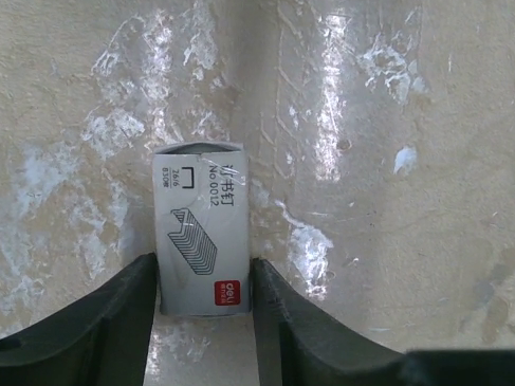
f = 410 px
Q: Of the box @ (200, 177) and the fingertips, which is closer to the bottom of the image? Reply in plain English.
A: The fingertips are closer to the bottom edge than the box @ (200, 177).
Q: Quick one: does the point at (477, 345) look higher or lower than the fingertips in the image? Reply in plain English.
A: In the image, the point at (477, 345) appears lower than the fingertips.
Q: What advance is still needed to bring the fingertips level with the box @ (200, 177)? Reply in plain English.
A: Looking down the gripper's axis, the fingertips are behind the box @ (200, 177) by 1.1 centimeters.
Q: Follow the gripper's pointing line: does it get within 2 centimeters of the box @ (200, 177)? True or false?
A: False.
